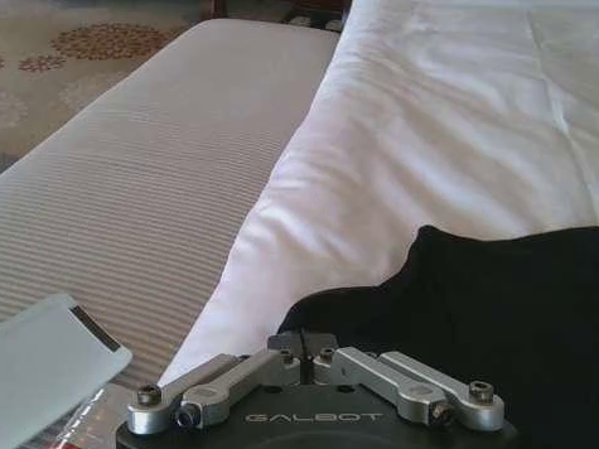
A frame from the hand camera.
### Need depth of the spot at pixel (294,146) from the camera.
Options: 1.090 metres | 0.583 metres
0.583 metres

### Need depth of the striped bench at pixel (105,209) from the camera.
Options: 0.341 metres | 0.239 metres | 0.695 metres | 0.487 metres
0.695 metres

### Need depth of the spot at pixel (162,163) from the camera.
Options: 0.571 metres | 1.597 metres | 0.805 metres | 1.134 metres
0.805 metres

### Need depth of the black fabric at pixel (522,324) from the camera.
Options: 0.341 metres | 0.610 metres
0.341 metres

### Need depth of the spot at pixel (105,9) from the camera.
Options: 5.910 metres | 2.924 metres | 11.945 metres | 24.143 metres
2.924 metres

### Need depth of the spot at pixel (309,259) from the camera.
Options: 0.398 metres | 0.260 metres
0.398 metres

